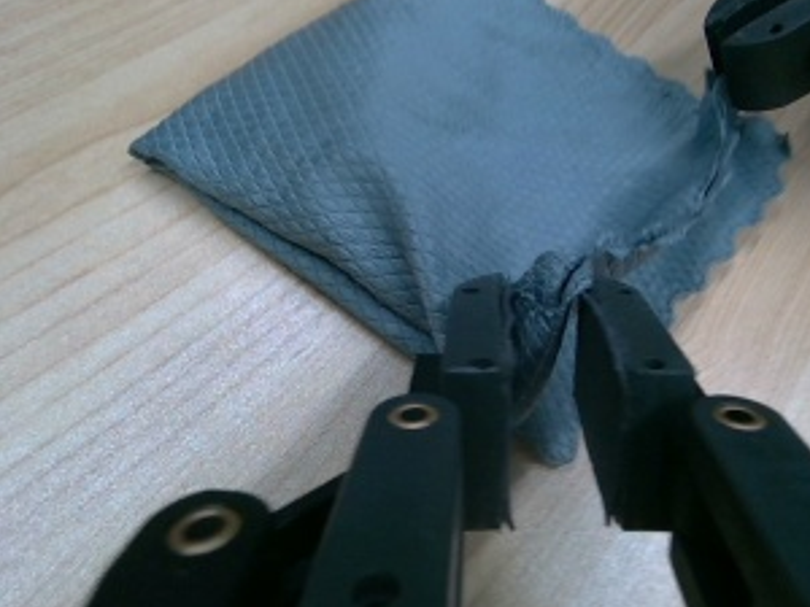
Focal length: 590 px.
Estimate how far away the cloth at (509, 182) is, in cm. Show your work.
Physical size ≈ 11.4 cm
Edges: (304, 28), (673, 305)
Size in the image = √((673 − 304)² + (305 − 28)²) = 461 px
Depth = focal length × physical size ÷ size in the image = 590 × 11.4 ÷ 461 = 14.6 cm
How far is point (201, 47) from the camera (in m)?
0.153
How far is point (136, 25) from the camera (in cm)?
15.2
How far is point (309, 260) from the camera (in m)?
0.127
